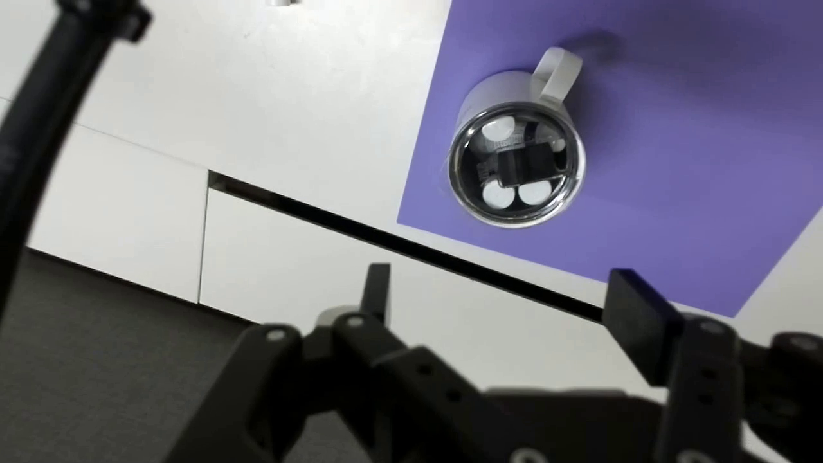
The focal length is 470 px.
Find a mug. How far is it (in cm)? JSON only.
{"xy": [515, 153], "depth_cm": 30.0}
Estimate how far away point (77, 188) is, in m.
0.482
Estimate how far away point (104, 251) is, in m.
0.520
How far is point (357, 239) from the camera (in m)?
0.463
